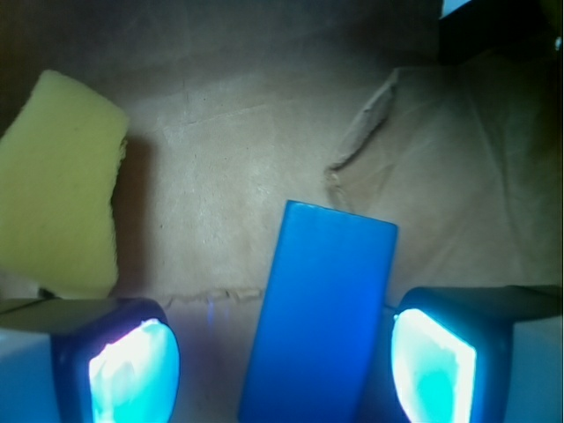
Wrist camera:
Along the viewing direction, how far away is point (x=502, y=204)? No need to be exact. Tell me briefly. That's 9 cm.
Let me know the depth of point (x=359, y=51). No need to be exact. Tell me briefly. Maybe 10 cm.
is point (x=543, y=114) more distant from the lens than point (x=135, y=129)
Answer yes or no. No.
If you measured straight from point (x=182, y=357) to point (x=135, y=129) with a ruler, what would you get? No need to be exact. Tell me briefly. approx 8 cm
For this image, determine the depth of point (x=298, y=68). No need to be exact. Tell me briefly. The depth is 10 cm.
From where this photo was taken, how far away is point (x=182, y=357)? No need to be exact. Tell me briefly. About 9 cm from the camera.
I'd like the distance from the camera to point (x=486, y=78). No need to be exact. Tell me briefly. Looks like 8 cm.
